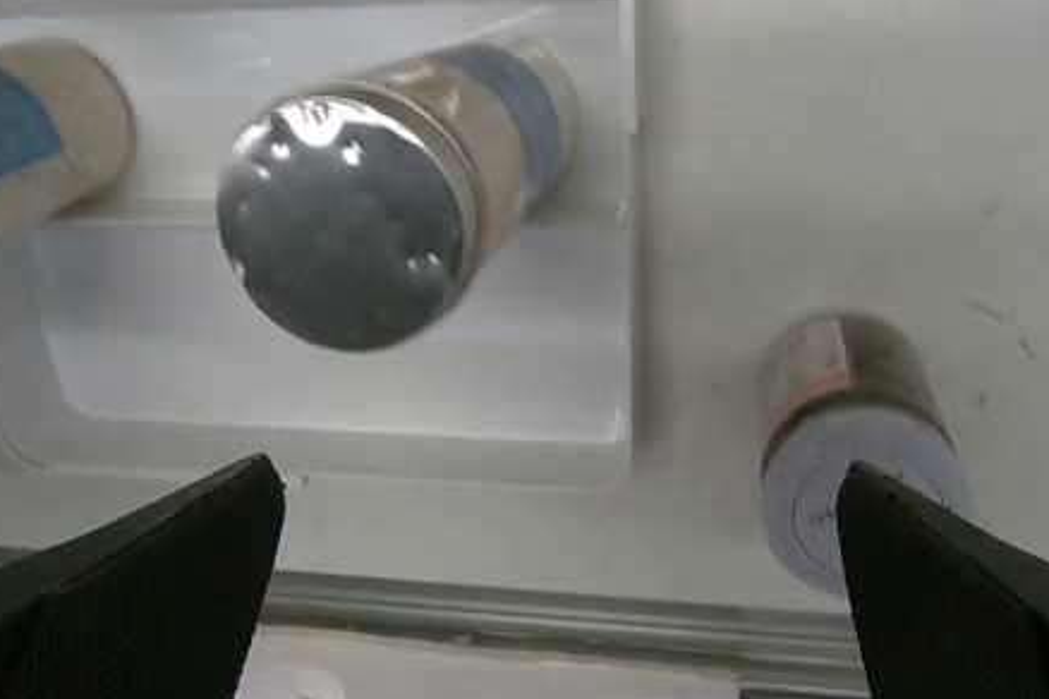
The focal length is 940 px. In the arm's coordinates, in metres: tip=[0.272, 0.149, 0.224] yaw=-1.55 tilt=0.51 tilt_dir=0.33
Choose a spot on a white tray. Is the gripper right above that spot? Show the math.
White tray: pixel (125, 357)
Spot straight below the gripper: (680, 197)
Error right in the image: about -0.237 m
Error up in the image: about -0.080 m
Image right, in the arm's axes = (cos(yaw), sin(yaw)) = (cos(-1.55), sin(-1.55)) = (0.021, -1.000)
Image up, in the arm's axes = (-sin(yaw), cos(yaw)) = (1.000, 0.021)
Move = error right * image right + error up * image up = -0.237 * (0.021, -1.000) + (-0.080) * (1.000, 0.021) = (-0.085, 0.235) m
Target = tip + move = (0.272, 0.149) + (-0.085, 0.235) = (0.187, 0.384) m
Length of the move = sqrt((-0.085)^2 + 0.235^2) = 0.250 m
Lined up (within 0.02 m)? 0.250 >= 0.02, so no
